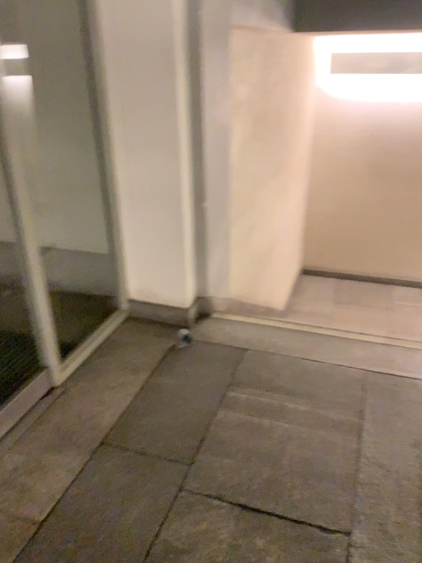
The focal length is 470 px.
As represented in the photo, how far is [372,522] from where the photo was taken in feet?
4.83

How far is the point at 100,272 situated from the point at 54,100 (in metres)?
0.96

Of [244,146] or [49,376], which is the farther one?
[244,146]

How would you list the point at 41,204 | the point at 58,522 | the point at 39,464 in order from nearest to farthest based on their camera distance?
the point at 58,522
the point at 39,464
the point at 41,204

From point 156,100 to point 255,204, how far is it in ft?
3.12

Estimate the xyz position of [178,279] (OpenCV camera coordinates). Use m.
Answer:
(-0.17, -0.01, 2.52)

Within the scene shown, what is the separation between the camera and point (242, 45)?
2380 millimetres

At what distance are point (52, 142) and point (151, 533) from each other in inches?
75.6

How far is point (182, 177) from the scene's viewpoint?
7.48 feet

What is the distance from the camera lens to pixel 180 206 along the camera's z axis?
2333 millimetres

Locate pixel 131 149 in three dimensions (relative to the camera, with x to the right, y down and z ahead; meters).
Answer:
(-0.37, -0.62, 2.21)

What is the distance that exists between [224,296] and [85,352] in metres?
1.03

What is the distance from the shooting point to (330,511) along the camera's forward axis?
1.51 metres

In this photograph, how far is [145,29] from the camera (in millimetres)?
2050

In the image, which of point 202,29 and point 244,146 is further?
point 244,146

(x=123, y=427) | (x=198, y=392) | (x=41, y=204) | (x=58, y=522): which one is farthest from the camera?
(x=41, y=204)

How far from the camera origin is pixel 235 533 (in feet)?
4.77

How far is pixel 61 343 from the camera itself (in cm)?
238

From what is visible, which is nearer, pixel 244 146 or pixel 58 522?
pixel 58 522

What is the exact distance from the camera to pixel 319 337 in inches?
94.7

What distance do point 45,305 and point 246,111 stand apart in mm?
1464

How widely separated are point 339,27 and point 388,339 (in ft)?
8.60

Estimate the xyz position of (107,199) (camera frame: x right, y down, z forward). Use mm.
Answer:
(-557, -440, 2543)
